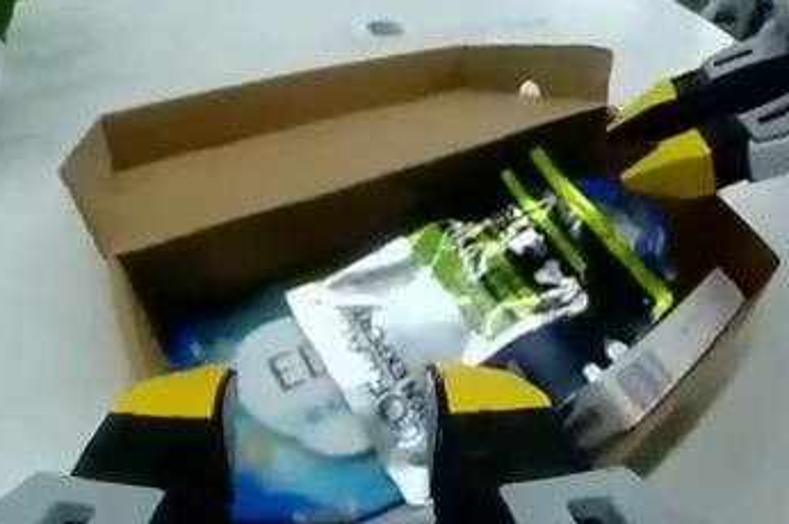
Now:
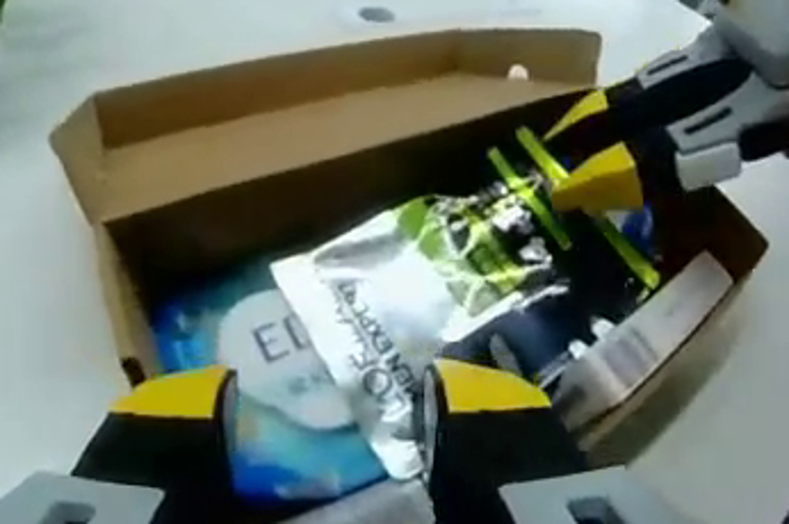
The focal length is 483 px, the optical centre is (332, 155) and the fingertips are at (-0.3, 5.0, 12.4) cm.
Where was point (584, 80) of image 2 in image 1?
[598, 98]
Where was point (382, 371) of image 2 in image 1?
[397, 398]
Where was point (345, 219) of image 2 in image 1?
[360, 246]
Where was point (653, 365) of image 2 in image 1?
[667, 386]
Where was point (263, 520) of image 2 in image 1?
out of view
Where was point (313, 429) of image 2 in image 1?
[329, 456]
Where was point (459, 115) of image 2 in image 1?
[475, 135]
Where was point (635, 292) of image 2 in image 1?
[649, 313]
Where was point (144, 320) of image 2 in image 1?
[158, 348]
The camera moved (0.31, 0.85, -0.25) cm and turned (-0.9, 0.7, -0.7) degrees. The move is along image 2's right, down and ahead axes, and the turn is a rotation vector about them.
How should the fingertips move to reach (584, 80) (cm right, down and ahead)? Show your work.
In image 1: (598, 98)
Lens distortion: large, but it has little effect on this depth
Without the rotation = (598, 98) rotated by (0.9, -0.7, 0.7) degrees = (592, 94)
Shift in y = 94 - 80 = 14 px
Pixels from centre = 94 - 155 = -61 px
Depth = (focal length × move down - pixels from centre × move ahead) / shift = (483 × 0.85 - (-61) × (-0.25)) / 14 = (410.55 - 15.25) / 14 = 395.3 / 14 = 28.2 cm
Right of the camera ≈ 16.5 cm
Down from the camera ≈ -4.9 cm
From the fingertips = (right, down, depth) - fingertips = (16.5, -4.9, 28.2) - (-0.3, 5.0, 12.4) = (16.8, -9.9, 15.8) cm
Would closing now pinch that exact spot? no
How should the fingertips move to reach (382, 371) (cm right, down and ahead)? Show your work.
In image 1: (397, 398)
Lens distortion: too large to triangulate
Depth by eye ≈ 18.7 cm
Right of the camera ≈ 2.1 cm
Down from the camera ≈ 9.1 cm
From the fingertips = (right, down, depth) - fingertips = (2.1, 9.1, 18.7) - (-0.3, 5.0, 12.4) = (2.4, 4.1, 6.3) cm
Would closing now pinch that exact spot? no
